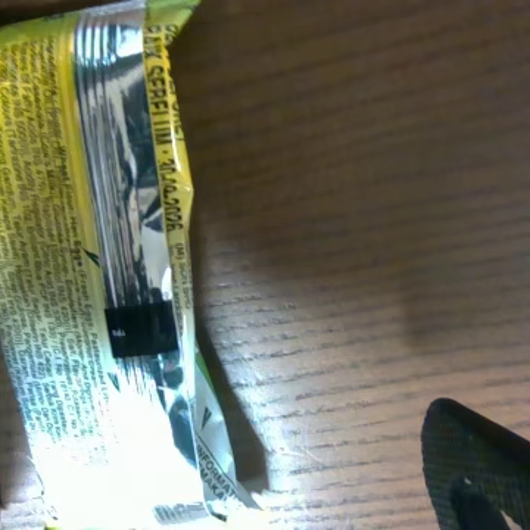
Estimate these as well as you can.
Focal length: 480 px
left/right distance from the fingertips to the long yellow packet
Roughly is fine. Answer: left by 1 inch
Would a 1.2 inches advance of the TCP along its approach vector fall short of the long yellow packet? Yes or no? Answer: no
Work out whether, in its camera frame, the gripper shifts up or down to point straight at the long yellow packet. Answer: up
